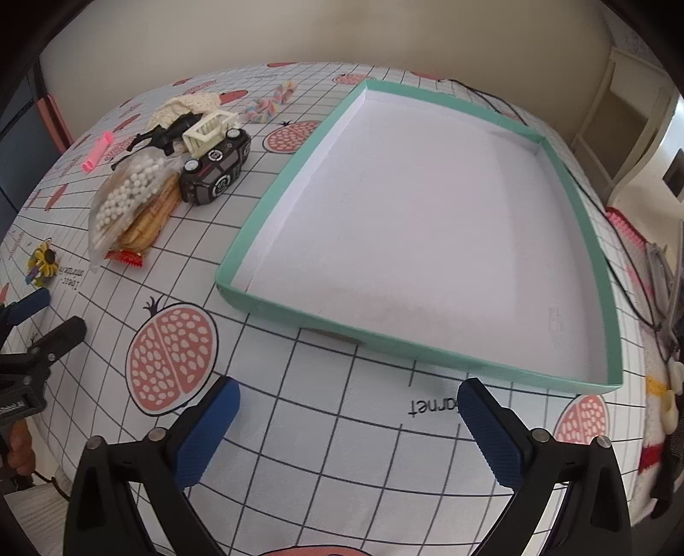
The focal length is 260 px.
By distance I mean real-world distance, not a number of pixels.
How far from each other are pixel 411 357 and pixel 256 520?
109 mm

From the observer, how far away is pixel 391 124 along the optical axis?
21.6 cm

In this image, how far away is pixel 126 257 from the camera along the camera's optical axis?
128 mm

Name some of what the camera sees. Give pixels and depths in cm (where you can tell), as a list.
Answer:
- black cable (622, 244)
- black toy car (216, 169): 15.0 cm
- shallow teal tray (240, 274): 12.2 cm
- pastel rope toy (269, 103)
- swab bag (126, 197)

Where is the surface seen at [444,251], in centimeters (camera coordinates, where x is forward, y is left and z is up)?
(14.8, -5.9, 3.0)

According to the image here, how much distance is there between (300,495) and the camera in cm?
9.3

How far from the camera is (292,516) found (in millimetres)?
88

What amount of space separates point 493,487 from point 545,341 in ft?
0.292

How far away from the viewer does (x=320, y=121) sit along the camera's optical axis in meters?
0.222

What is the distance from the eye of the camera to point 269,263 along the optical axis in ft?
0.466

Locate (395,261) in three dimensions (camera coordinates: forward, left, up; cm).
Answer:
(14.4, -2.7, 2.3)

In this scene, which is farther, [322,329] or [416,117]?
[416,117]

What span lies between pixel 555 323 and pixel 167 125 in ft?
1.315

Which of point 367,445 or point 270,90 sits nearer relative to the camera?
point 367,445

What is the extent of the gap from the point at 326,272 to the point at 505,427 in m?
0.111

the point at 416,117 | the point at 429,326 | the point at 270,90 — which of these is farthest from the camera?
the point at 270,90

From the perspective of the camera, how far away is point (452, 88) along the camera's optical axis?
312 millimetres

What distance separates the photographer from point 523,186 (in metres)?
0.187
